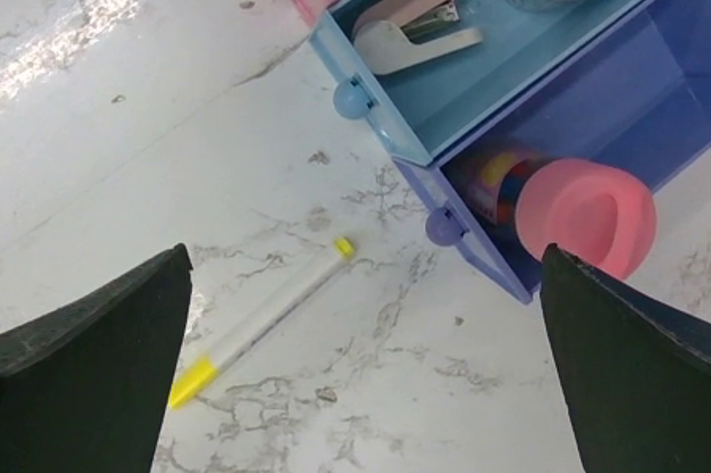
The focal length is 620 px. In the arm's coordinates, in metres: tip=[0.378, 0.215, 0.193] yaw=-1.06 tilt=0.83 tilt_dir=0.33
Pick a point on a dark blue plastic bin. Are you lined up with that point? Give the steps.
Dark blue plastic bin: at (657, 89)
Where the gripper would land if lowered vertically: (302, 202)
Offset right in the picture: about 0.199 m
Offset up in the picture: about 0.059 m
Picture right, in the arm's axes = (cos(yaw), sin(yaw)) = (cos(-1.06), sin(-1.06)) = (0.489, -0.872)
Picture up, in the arm's axes = (-sin(yaw), cos(yaw)) = (0.872, 0.489)
Move = offset right * picture right + offset up * picture up = 0.199 * (0.489, -0.872) + 0.059 * (0.872, 0.489) = (0.149, -0.145) m
Goal = tip + move = (0.378, 0.215) + (0.149, -0.145) = (0.527, 0.070) m
Length of the move = sqrt(0.149^2 + (-0.145)^2) = 0.208 m
Lined up (within 0.02 m)? 0.208 >= 0.02, so no
